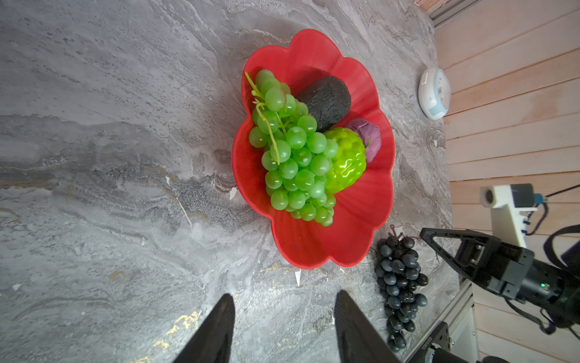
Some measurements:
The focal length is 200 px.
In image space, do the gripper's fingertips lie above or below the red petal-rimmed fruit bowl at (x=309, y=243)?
below
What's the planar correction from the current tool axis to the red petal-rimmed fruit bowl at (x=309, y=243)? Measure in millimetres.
right: 27 / down: 71
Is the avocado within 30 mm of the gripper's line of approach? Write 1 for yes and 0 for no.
0
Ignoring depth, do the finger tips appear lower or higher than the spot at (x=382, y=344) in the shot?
higher
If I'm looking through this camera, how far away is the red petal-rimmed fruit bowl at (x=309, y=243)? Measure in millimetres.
230
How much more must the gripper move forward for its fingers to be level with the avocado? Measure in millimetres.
175
